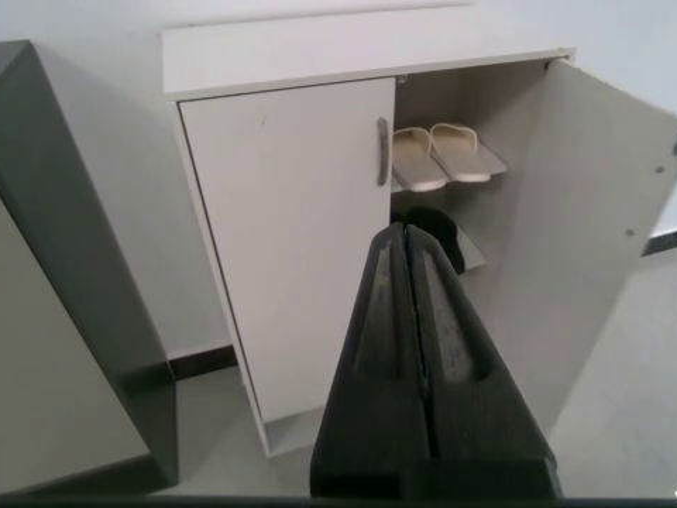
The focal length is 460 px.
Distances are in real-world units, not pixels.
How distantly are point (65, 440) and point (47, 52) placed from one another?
2.277 ft

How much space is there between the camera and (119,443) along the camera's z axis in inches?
37.03

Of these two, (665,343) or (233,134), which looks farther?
(665,343)

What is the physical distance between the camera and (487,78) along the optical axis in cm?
88.3

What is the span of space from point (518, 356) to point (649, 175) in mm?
497

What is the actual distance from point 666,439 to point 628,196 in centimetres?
70.2

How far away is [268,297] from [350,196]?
0.243 meters

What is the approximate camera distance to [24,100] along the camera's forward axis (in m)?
0.686

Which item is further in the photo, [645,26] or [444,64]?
[645,26]

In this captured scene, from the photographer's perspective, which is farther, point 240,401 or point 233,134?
point 240,401

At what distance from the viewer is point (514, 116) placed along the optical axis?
84.0 cm

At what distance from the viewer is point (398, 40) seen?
0.728 m

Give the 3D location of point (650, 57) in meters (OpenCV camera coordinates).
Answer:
(0.833, -0.525, 1.159)

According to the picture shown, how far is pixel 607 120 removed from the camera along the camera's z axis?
66.1 centimetres

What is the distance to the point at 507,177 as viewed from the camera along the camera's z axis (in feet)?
2.939

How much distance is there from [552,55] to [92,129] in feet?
2.688

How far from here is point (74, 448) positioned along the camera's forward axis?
2.975ft

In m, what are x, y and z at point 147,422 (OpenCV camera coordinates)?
(-0.399, 0.355, 0.976)

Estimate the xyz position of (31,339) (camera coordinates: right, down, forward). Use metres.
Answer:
(-0.467, 0.131, 0.721)

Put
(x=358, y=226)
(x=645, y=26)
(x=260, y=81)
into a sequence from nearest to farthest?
(x=260, y=81)
(x=358, y=226)
(x=645, y=26)

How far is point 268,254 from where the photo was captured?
0.796 m

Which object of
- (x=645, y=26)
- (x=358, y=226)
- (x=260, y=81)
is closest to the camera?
(x=260, y=81)

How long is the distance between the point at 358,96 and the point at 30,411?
0.749 meters
